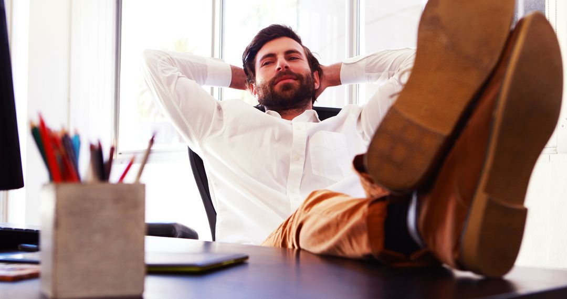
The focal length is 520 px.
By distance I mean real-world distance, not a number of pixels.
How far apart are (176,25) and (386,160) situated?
10.6 ft

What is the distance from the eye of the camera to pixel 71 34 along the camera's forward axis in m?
3.57

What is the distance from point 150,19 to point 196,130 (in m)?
2.19

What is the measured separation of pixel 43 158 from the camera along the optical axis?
1.30 ft

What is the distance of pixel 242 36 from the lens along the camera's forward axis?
3.48m

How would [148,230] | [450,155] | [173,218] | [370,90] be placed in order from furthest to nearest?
[173,218] > [370,90] > [148,230] > [450,155]

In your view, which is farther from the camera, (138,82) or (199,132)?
(138,82)

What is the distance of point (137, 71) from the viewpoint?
3840 millimetres

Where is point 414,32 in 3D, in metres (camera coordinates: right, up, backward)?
(0.68, 0.61, -2.70)

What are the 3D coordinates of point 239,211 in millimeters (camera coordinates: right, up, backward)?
(-140, -199, -1666)

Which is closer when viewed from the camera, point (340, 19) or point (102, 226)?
point (102, 226)

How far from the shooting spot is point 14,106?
688mm

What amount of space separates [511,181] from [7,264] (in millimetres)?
576

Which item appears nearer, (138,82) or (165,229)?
(165,229)

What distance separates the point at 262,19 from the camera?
3.40 meters

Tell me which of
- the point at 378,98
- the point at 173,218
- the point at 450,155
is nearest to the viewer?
the point at 450,155

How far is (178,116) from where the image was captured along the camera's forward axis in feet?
5.98

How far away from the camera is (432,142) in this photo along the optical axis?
583 millimetres

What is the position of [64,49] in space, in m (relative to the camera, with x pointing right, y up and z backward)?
(-1.48, 0.67, -3.52)

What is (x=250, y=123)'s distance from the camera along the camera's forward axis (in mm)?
1781

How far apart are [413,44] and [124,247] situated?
254 centimetres

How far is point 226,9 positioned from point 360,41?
1.08 m

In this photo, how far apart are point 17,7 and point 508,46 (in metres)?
3.43
